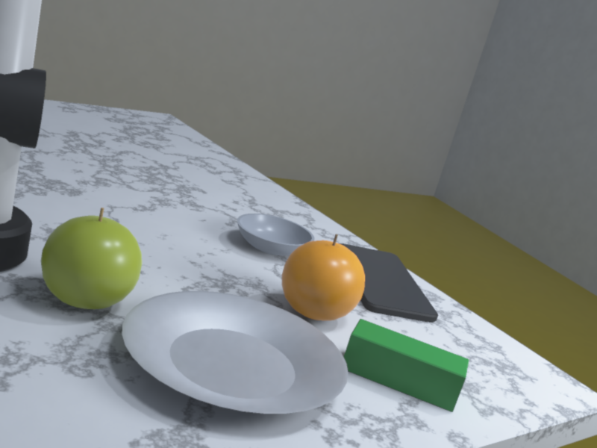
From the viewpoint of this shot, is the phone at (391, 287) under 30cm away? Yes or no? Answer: no
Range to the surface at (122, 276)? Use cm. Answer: Roughly 52.1cm.
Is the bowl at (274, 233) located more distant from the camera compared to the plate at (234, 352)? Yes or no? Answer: yes
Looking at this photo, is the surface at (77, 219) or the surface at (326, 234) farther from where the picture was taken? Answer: I think the surface at (326, 234).
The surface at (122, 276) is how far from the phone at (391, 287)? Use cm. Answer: Around 30.2cm.
